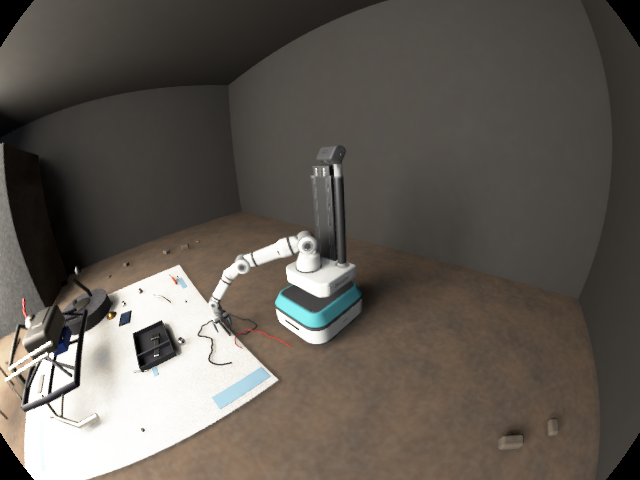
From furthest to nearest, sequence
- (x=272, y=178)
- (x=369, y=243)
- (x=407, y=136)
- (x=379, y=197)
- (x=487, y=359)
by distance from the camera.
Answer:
(x=272, y=178), (x=369, y=243), (x=379, y=197), (x=407, y=136), (x=487, y=359)

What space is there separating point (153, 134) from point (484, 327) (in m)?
5.41

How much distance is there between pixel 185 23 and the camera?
1360 mm

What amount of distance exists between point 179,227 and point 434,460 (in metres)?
4.97

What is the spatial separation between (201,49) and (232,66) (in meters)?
0.97

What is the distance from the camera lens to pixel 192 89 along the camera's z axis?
3374 mm

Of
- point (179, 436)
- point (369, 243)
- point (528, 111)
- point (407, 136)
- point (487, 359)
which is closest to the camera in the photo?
point (179, 436)

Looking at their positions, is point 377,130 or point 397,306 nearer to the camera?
point 397,306

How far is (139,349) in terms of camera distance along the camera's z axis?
115.9 centimetres

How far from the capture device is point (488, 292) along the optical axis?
156.2 cm

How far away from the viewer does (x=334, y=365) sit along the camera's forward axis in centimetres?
116.8

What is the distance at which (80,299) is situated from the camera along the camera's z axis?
1.44 m

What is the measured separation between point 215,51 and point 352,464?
4.47m

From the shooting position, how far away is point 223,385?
101.1 centimetres

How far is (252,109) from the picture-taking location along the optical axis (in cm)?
357.4

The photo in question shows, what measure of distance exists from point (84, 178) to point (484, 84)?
5719 mm

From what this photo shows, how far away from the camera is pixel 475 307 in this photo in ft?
4.70

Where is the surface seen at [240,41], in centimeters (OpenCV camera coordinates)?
(-113.0, -282.3, 217.4)

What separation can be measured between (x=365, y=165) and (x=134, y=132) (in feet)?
13.56

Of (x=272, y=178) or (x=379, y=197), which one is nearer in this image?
(x=379, y=197)

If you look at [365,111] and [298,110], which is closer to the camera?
[365,111]

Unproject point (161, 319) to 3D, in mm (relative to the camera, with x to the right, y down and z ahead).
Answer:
(-1365, 685, 1520)

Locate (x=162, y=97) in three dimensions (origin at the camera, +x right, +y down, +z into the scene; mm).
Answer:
(-3059, -2768, 2989)
